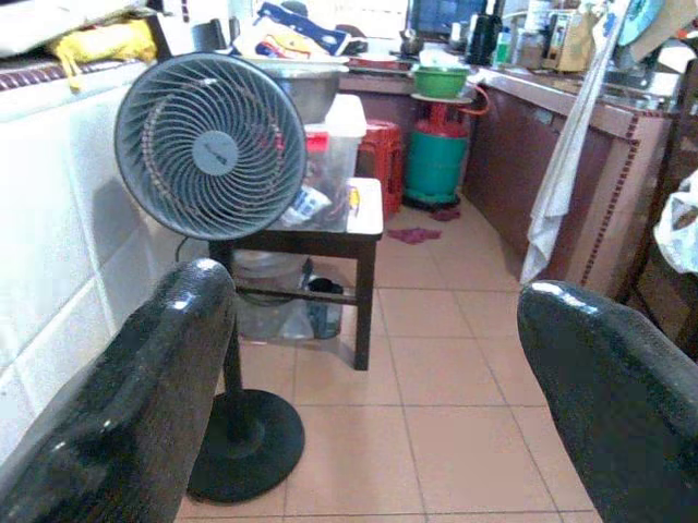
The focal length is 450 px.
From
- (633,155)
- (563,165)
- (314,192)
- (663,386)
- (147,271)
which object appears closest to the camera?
(663,386)

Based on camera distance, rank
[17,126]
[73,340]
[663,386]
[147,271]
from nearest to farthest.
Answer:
[663,386] < [17,126] < [73,340] < [147,271]

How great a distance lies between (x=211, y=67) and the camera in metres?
0.579

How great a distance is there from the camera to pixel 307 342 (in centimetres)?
123.6

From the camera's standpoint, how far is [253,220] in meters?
0.638

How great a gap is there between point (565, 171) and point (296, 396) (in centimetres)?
104.3

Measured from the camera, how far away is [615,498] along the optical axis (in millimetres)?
71

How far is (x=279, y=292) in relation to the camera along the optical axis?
1.089 m

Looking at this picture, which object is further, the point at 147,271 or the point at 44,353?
the point at 147,271

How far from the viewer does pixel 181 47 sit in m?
0.891

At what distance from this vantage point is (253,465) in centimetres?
88.7

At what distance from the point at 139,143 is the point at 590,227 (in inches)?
48.74

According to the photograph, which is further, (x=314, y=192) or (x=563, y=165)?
(x=563, y=165)

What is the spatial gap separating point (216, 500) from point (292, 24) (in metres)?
1.042

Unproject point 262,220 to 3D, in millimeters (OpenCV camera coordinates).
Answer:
(-129, -56, 640)

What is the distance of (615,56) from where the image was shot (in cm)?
122.3

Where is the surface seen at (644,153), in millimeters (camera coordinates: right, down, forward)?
(775, -283, 1166)

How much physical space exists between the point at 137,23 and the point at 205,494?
88.3cm

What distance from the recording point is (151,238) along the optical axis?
836 millimetres

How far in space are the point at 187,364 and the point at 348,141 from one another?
861 mm

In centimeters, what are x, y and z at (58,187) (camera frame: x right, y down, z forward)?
(-36.7, -9.0, 55.2)

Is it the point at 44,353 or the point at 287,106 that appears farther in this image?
the point at 287,106

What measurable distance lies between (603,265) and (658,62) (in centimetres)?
55.4
